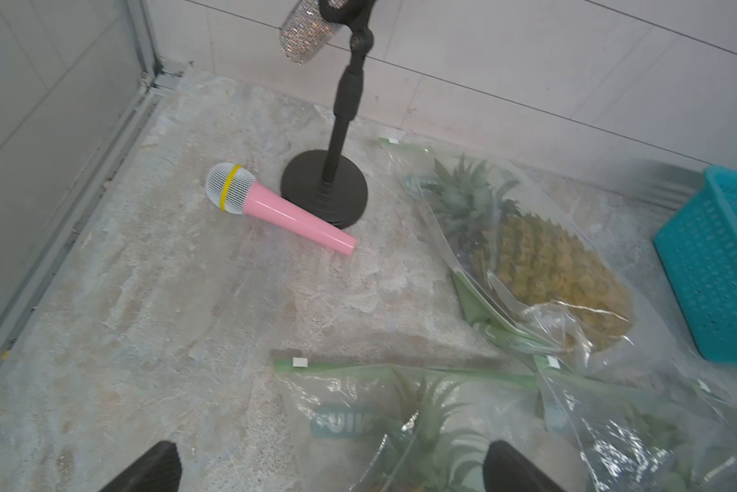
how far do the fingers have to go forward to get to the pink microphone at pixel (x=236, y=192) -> 27.7 cm
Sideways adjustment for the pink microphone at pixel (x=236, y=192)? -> left by 10.3 cm
